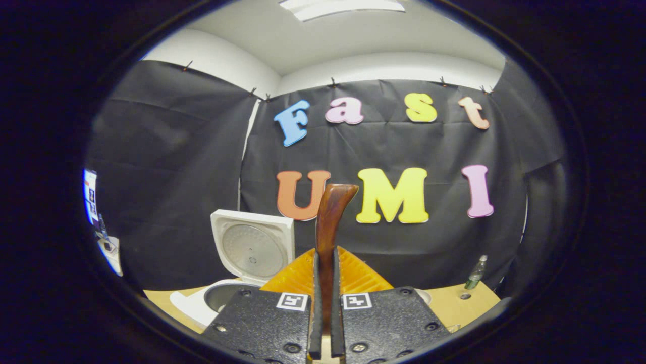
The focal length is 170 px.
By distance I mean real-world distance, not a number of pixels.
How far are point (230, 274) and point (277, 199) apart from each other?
64.0 cm

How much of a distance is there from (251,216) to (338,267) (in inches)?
12.21

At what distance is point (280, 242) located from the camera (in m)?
0.325

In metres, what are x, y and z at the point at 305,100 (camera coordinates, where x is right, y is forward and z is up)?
(-0.125, 0.926, 0.629)

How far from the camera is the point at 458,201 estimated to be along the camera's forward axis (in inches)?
21.76

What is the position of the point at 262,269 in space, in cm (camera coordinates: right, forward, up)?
(-15.4, 33.1, -23.8)

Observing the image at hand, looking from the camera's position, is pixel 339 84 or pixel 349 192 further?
pixel 339 84

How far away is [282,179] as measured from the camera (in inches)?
34.02

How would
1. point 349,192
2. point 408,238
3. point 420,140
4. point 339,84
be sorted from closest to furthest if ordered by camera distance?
point 349,192, point 408,238, point 420,140, point 339,84

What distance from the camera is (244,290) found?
0.063m

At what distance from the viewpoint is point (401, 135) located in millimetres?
718

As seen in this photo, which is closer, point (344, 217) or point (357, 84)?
point (344, 217)

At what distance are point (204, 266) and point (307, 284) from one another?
97.9 cm

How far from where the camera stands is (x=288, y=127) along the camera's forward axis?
92.8cm

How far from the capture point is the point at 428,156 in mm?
659

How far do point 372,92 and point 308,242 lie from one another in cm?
102.6

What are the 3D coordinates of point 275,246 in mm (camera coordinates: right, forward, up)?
(-108, 326, -156)

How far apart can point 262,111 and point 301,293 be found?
1.244 meters

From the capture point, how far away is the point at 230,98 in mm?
825

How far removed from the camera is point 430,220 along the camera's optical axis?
0.596 meters

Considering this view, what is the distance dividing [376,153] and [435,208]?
0.411 metres

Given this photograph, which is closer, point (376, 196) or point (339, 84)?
point (376, 196)

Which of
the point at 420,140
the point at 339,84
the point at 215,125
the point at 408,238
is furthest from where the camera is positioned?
the point at 339,84
